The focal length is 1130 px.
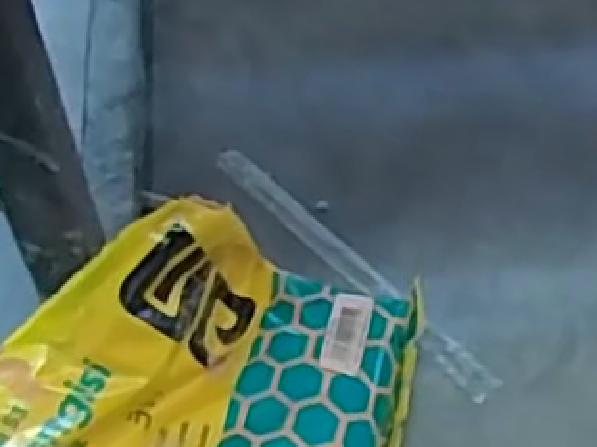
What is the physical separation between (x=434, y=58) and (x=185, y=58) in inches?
6.25

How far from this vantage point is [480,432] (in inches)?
21.82

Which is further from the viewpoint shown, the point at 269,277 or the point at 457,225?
the point at 457,225

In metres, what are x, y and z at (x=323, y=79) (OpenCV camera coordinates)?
(0.016, -0.090, 0.713)

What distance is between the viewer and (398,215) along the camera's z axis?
64.5cm

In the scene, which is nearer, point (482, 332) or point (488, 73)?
point (482, 332)

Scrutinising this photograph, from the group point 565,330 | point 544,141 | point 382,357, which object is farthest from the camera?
point 544,141

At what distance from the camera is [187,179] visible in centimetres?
66.3

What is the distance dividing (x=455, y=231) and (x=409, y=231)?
0.027 meters

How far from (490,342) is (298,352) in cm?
11.9

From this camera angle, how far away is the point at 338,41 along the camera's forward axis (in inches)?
28.50

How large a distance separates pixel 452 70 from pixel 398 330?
0.767 feet

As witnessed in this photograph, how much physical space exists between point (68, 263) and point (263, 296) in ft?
0.404

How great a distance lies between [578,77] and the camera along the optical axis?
2.308 ft

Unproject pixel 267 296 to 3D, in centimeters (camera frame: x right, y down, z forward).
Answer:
(-1.6, 3.7, 57.2)

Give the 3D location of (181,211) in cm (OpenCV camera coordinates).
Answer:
(-5.1, -0.5, 49.9)

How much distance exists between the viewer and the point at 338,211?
644 millimetres

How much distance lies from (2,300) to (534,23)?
370 millimetres

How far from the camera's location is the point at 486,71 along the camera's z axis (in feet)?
2.341

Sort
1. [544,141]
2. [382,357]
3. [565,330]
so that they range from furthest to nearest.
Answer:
[544,141]
[565,330]
[382,357]

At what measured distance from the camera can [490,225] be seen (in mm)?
637

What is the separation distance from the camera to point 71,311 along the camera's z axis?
1.615ft

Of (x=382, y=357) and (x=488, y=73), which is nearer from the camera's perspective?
(x=382, y=357)
